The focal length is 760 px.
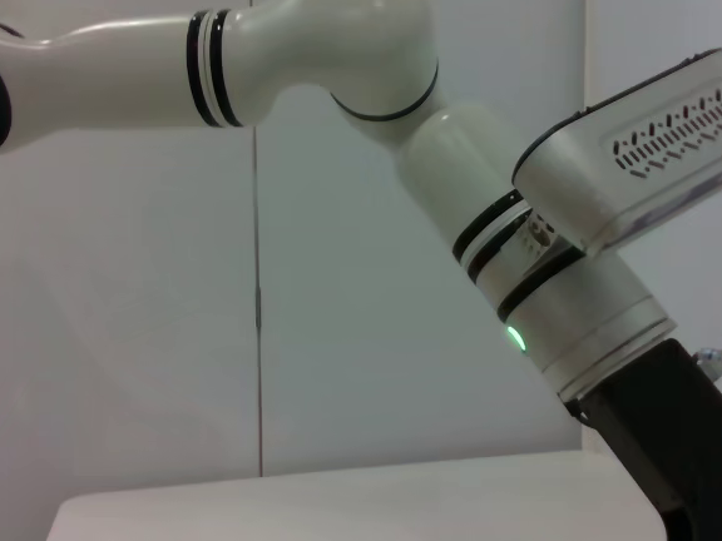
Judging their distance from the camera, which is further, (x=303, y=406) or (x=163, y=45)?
(x=303, y=406)

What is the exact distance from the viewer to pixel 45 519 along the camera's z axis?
74.8 cm

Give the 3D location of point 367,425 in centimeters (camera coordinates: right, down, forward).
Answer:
(0.8, 16.8, 82.5)

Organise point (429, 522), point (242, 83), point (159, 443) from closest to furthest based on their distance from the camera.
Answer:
point (242, 83)
point (429, 522)
point (159, 443)

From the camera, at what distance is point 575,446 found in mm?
882

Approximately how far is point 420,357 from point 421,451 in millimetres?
105

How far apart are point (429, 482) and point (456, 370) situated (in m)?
0.137

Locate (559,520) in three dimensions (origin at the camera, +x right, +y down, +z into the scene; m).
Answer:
(0.174, 0.219, 0.667)

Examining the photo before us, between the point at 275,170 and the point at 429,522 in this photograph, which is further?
the point at 275,170

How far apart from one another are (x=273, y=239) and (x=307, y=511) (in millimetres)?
273

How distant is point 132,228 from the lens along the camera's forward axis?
754 mm

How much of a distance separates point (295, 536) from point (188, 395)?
0.702ft

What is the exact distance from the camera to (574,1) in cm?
85.1

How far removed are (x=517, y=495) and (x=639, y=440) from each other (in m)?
0.426

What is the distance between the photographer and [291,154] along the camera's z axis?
78.7cm

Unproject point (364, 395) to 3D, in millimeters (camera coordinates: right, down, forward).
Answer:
(3, 135, 822)

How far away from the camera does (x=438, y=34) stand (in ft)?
2.680

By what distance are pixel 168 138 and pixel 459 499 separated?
44.9 cm

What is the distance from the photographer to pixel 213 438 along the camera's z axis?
2.575 feet

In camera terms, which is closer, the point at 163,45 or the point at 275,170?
the point at 163,45

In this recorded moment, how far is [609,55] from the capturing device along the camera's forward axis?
2.681 ft

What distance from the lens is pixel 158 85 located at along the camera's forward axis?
1.261 ft

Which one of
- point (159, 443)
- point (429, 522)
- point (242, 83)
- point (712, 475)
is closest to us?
point (712, 475)
